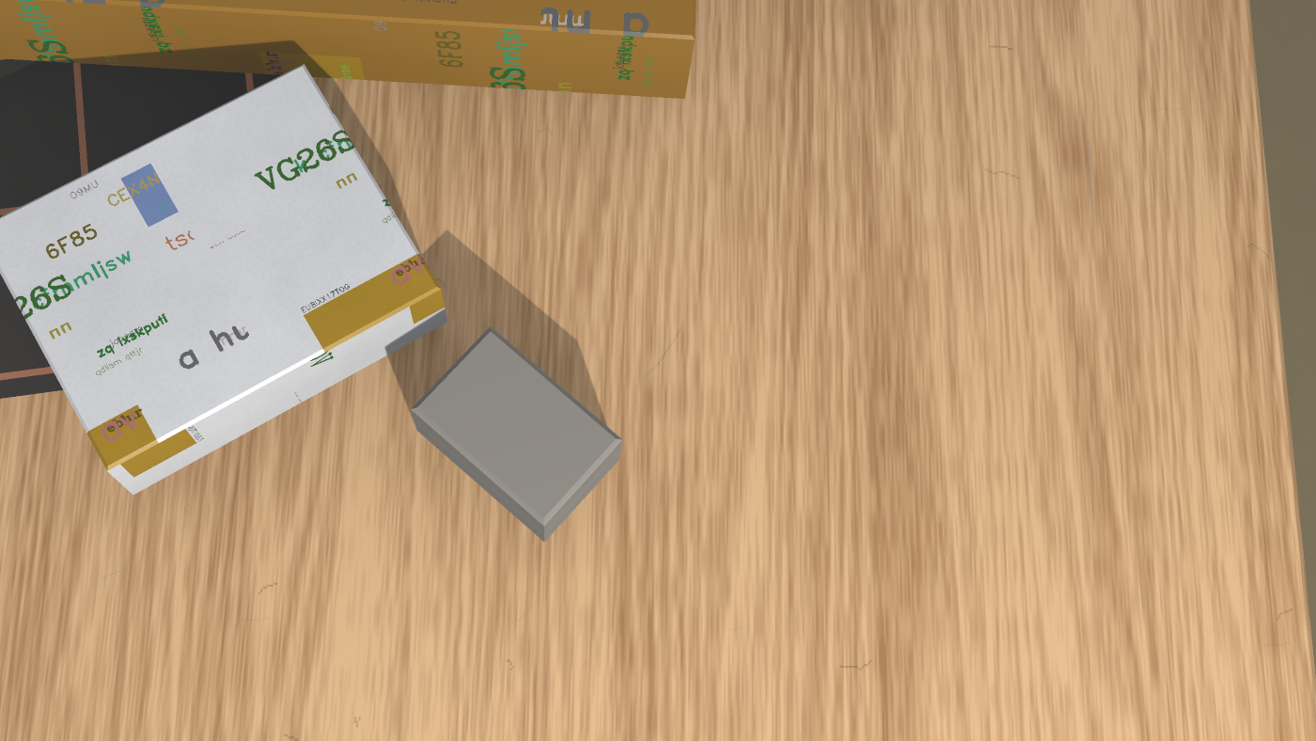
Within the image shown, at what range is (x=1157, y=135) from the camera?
45.8 centimetres

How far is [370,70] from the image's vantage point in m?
0.442

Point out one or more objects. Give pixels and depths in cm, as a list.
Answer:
- box (215,278): 40.1 cm

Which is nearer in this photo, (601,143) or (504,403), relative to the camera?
(504,403)

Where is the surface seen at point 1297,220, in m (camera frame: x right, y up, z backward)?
(0.518, 0.121, -1.355)

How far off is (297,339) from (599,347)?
0.255ft

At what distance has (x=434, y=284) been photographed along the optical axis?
0.404 metres

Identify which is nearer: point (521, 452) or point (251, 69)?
point (521, 452)

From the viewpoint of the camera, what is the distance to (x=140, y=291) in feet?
1.310

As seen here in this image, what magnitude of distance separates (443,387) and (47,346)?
93 mm

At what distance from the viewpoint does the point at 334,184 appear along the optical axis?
0.410m

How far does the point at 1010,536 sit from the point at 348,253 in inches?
7.05

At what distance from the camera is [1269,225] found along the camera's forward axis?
0.453 m

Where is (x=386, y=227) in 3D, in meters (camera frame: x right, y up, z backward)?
(-0.066, 0.035, -0.408)

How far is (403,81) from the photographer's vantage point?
447 mm

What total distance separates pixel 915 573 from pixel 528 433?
10.3 cm

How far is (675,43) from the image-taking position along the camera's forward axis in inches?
16.60
